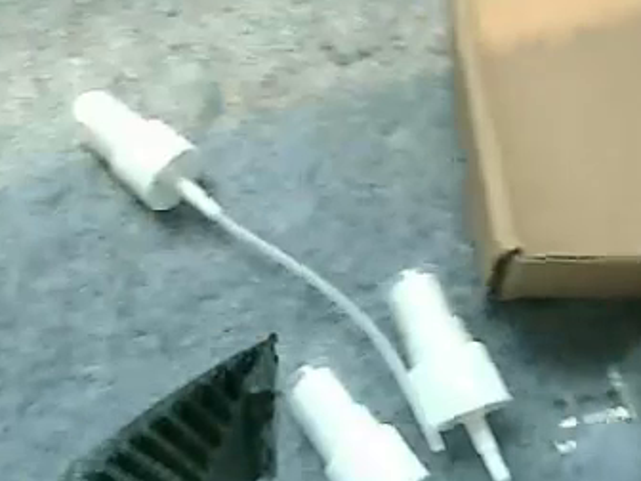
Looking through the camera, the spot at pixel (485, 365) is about 226 mm away.
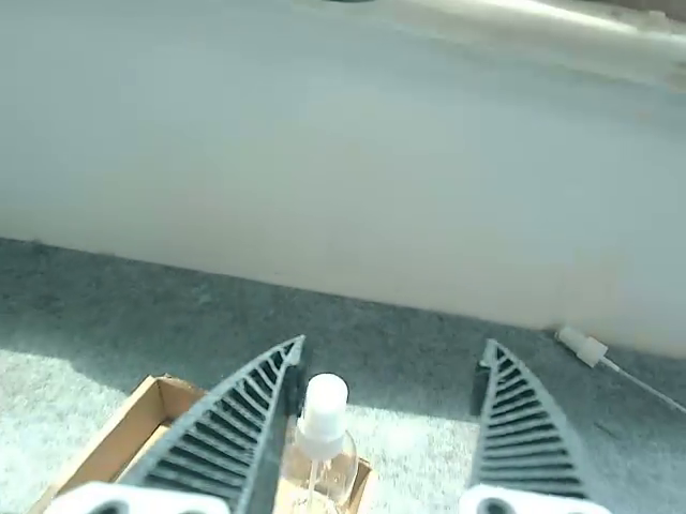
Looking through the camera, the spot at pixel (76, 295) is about 392 mm away.
